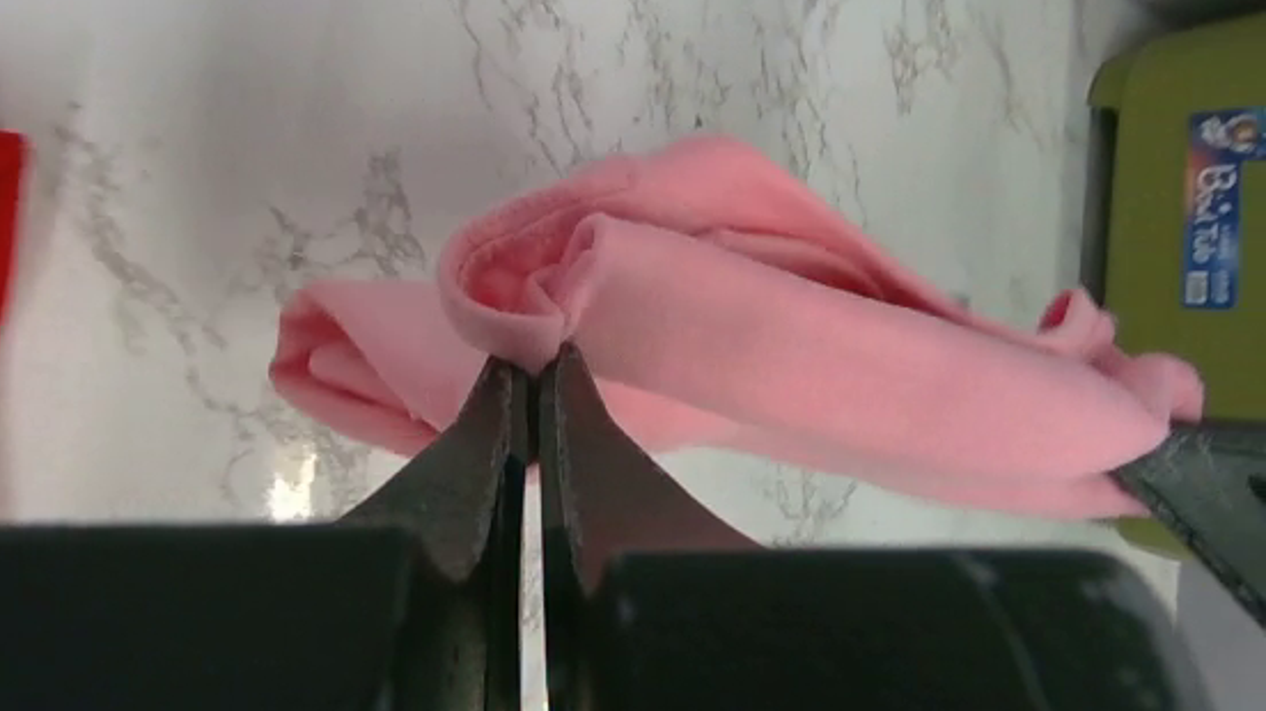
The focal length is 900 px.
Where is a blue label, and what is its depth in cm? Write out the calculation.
Pixel: (1228, 138)
Endpoints: (1219, 307), (1228, 110)
Size in the image = sqrt((1228 - 1219)^2 + (307 - 110)^2) = 197 px
Actual size: about 11.8 cm
Depth = focal length * actual size / size in the image = 900 * 11.8 / 197 = 53.9 cm
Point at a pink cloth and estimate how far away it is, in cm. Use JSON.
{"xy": [739, 319], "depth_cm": 15.6}
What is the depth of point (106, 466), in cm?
30.2
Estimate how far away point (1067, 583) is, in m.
0.032
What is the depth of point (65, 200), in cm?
29.6
